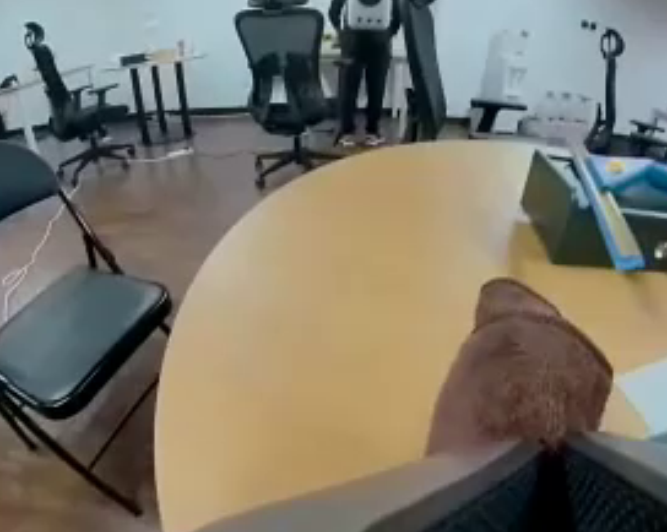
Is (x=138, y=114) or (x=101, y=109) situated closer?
(x=101, y=109)

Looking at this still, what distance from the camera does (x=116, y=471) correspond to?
35.42 inches

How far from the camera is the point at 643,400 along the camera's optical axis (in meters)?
0.19

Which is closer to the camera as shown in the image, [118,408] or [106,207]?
[118,408]

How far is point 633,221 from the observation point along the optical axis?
0.28 metres

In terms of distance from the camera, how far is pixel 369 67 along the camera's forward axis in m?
2.39

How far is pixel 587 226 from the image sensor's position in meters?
0.30

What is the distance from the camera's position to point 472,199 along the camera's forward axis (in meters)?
0.46

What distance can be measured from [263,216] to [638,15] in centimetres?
460.0

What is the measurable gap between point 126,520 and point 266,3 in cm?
210.9

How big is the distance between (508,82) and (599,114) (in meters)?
1.77

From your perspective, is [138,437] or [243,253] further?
[138,437]

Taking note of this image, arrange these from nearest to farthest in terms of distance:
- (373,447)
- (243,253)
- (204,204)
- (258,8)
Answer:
(373,447) < (243,253) < (258,8) < (204,204)

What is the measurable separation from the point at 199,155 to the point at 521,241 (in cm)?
276.0

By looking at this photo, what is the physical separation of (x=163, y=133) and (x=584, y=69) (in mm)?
4176

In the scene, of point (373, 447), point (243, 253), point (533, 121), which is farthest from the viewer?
point (533, 121)

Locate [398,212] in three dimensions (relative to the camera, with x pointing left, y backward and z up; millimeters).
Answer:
(-76, -430, 64)

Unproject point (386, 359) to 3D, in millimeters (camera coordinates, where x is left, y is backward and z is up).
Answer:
(-35, -252, -65)

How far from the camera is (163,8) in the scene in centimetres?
293.4

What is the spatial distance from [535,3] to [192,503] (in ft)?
13.99

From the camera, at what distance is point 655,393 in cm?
19.5

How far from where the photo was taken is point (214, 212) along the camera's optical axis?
1975mm

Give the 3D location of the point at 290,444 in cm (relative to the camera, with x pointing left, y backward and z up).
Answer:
(2.7, -20.4, -10.2)
